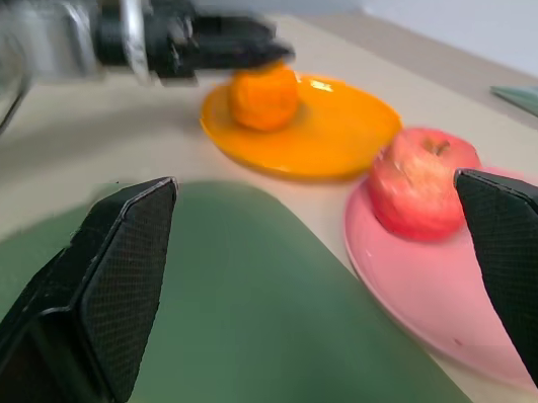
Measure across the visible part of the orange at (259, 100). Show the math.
Real size ≈ 6.9 cm
Opposite edges: (230, 108), (299, 90)
Apparent size = √((299 − 230)² + (108 − 90)²) = 71 px
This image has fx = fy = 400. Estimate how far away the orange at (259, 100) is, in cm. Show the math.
Depth = focal length × real size ÷ apparent size = 400 × 6.9 ÷ 71 = 38.9 cm
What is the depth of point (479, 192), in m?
0.091
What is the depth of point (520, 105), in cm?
51.7
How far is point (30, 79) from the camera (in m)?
0.273
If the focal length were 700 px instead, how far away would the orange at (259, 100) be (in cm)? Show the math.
Depth = focal length × real size ÷ apparent size = 700 × 6.9 ÷ 71 = 68.0 cm
